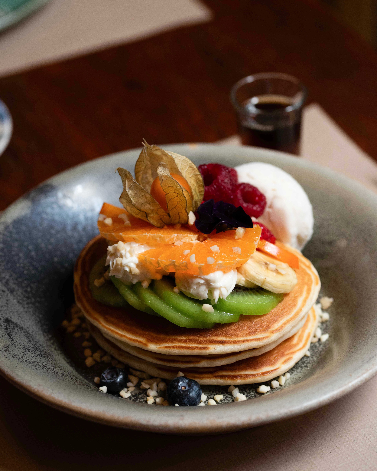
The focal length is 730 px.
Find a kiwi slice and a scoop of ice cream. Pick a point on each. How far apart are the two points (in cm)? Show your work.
Kiwi slice: pixel (189, 304), depth: about 33.0 cm
Scoop of ice cream: pixel (281, 202), depth: about 39.2 cm
Gap across the image: about 6.9 cm
Depth gap = 39.2 - 33.0 = 6.2 cm
Straight-line distance = sqrt(gap across the image^2 + depth gap^2) = sqrt(6.9^2 + 6.2^2) = 9.3 cm
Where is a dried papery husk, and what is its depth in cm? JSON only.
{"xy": [172, 166], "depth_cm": 35.5}
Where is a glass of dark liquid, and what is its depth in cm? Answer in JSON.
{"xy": [270, 110], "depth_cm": 48.7}
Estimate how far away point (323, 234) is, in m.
0.403
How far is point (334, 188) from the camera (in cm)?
40.6
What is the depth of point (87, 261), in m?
0.385
